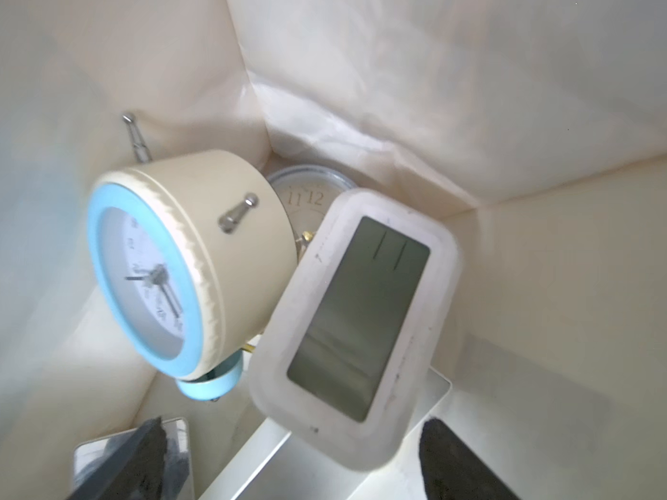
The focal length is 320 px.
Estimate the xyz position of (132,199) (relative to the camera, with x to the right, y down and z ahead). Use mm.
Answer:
(-69, -16, 102)

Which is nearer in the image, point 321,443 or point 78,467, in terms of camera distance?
point 321,443

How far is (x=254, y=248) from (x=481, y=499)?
0.291ft

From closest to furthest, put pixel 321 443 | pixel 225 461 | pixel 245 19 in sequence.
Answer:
pixel 321 443
pixel 245 19
pixel 225 461

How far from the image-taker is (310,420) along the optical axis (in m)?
0.101

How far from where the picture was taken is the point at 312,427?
10.1 centimetres

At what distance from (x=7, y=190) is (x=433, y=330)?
139 mm

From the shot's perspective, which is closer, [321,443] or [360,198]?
[321,443]

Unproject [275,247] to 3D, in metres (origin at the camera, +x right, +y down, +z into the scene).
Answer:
(-0.023, -0.001, 0.123)

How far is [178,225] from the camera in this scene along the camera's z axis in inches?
3.86

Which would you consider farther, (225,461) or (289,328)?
(225,461)

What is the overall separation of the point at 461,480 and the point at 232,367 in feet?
0.327

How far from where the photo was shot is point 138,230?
0.119 meters

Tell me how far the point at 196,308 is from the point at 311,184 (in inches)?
3.99

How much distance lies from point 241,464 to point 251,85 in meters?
0.174

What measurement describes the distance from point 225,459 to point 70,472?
85 millimetres

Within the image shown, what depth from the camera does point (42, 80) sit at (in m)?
0.077

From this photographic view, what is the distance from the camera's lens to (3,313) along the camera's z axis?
0.330 ft

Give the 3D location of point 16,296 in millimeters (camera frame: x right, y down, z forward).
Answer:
(-115, 16, 102)

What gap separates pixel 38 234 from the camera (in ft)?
0.331

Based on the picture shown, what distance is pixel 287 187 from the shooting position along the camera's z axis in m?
0.181

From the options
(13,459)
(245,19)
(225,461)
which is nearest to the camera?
(245,19)

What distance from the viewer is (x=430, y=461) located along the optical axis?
0.094 metres
